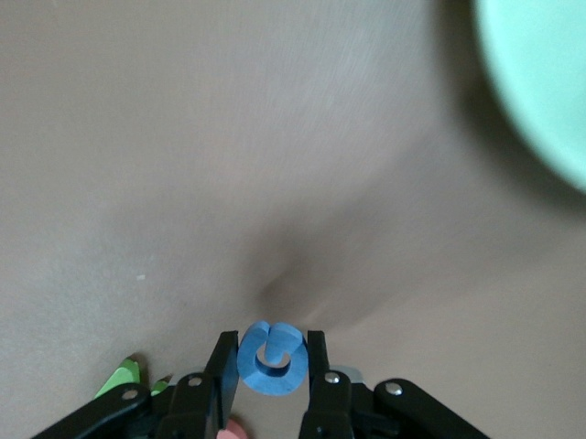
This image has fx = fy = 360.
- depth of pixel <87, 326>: 6.9 in
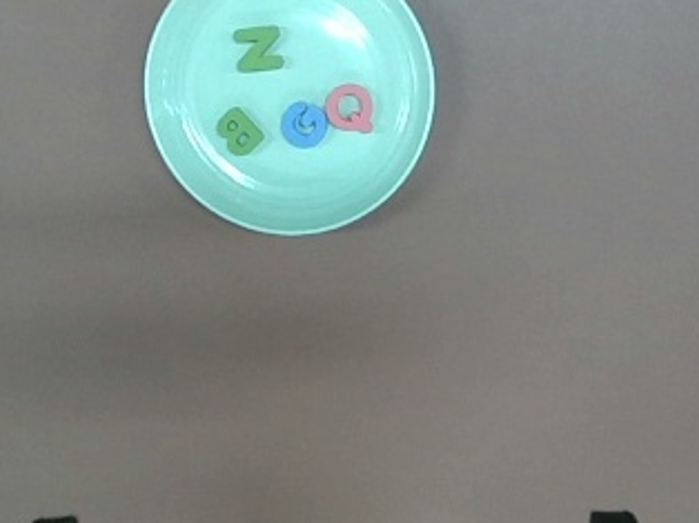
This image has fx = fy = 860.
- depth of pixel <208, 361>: 26.0 in
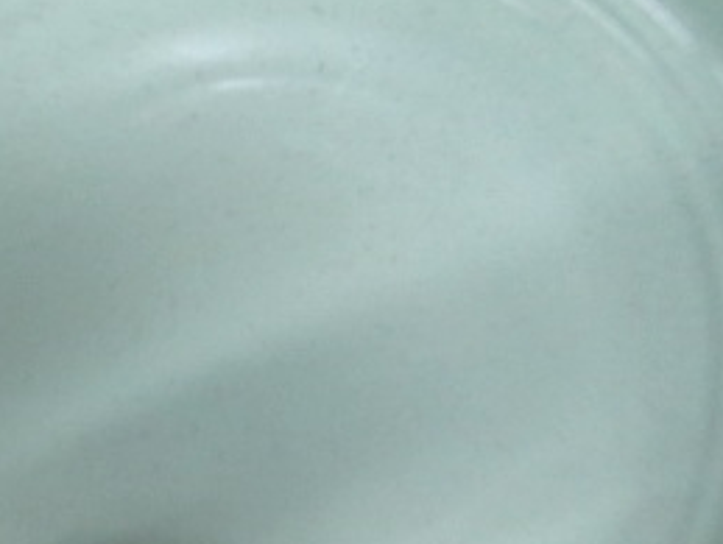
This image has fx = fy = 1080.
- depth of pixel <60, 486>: 6.7 in
